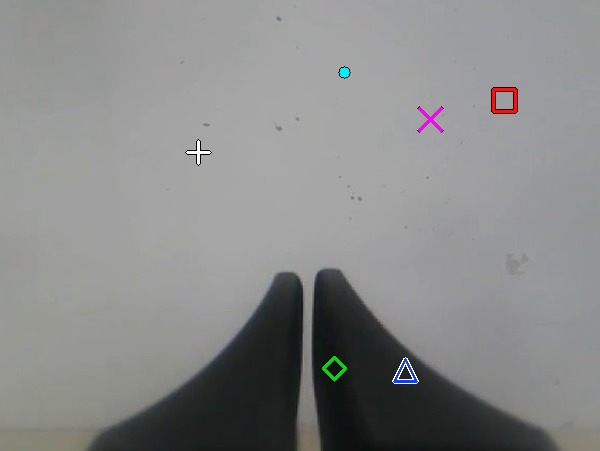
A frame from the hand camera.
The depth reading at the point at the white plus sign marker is 0.658 m.
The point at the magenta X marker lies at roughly 0.645 m from the camera.
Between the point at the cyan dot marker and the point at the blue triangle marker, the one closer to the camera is the point at the blue triangle marker.
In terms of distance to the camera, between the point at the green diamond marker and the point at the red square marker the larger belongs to the point at the red square marker.
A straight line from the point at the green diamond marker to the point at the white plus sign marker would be 0.604 m long.
